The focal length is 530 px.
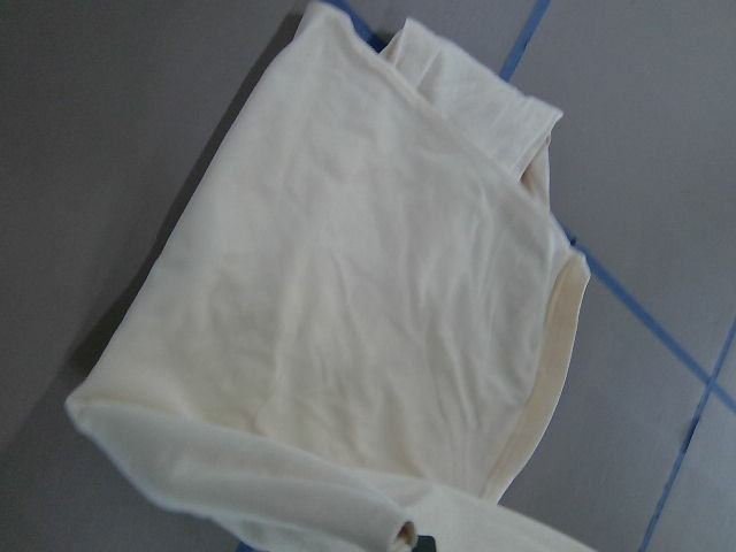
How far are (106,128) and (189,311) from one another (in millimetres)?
96

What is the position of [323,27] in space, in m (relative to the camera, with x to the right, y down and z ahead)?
(-0.024, -0.137, 0.291)

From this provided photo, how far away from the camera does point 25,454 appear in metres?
0.25

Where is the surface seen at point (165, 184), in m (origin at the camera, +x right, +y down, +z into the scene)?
(-0.101, -0.047, 0.266)

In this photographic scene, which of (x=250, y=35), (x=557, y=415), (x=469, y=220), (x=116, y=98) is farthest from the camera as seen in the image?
(x=557, y=415)

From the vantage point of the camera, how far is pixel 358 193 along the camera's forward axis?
12.42 inches

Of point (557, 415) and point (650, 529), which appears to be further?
point (650, 529)

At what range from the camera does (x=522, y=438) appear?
1.351 ft

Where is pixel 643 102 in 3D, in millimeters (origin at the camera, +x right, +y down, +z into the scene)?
(225, -145, 438)

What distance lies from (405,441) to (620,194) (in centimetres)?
26.5

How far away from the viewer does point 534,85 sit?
14.84 inches

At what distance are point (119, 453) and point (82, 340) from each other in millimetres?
57

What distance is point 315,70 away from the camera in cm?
29.4

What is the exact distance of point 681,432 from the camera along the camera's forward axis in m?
0.52

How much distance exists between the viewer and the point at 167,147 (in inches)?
10.44

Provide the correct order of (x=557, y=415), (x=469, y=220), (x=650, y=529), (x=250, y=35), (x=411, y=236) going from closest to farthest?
(x=250, y=35) → (x=411, y=236) → (x=469, y=220) → (x=557, y=415) → (x=650, y=529)

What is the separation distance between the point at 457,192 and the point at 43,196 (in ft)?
0.76

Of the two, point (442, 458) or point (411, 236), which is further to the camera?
point (442, 458)

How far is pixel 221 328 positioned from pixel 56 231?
0.293 ft

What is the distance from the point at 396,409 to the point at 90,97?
0.804 feet

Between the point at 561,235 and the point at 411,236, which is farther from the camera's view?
the point at 561,235

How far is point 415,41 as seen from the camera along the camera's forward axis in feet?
1.03

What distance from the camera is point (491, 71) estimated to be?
1.172ft
